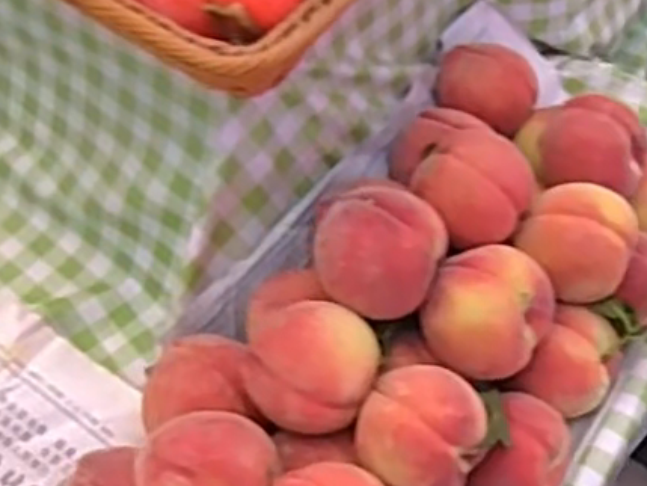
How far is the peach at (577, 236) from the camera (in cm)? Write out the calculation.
Endpoints: (514, 239), (639, 239)
Real size ≈ 7.3 cm
Size in pixels = 639 - 514 = 125 px
Focal length ≈ 970 px
Depth = focal length × real size / size in pixels = 970 × 7.3 / 125 = 56.6 cm
